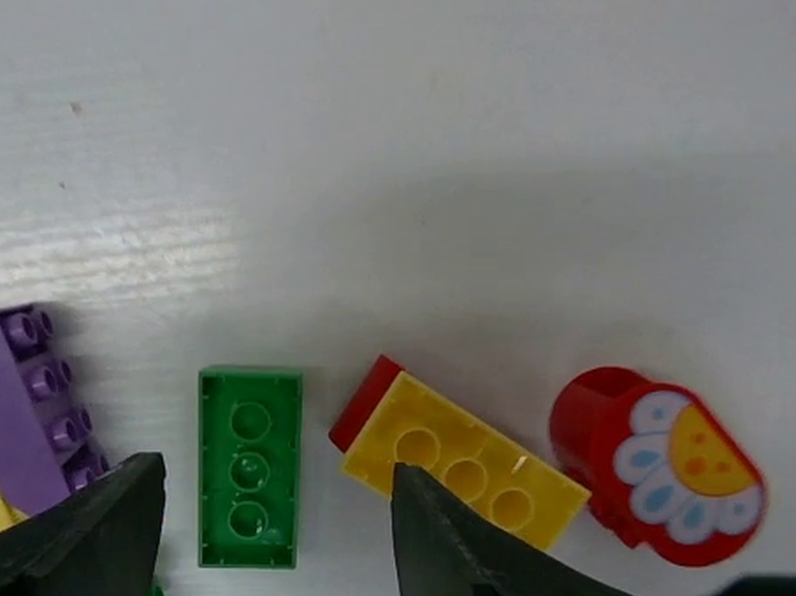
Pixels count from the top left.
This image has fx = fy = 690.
Sweeping your eyes across this photo in one direction, from which side, right or left, should you start so that the purple brick at (28, 426) is seen before the green brick at (248, 405)?
[A] left
[B] right
Answer:
A
After a 180-degree roll of the camera about its lens axis, is the purple brick at (28, 426) pictured to the right or left of the green brick at (248, 405)?
[A] left
[B] right
Answer:
B
